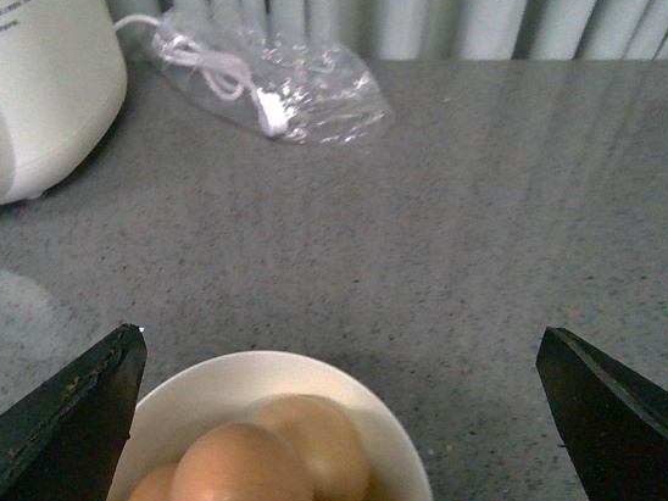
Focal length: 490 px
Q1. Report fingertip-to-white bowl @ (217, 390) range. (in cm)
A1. 11.3 centimetres

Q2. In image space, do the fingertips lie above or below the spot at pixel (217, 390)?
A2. above

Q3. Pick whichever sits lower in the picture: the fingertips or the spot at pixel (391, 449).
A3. the spot at pixel (391, 449)

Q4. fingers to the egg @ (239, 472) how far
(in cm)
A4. 5.7 centimetres

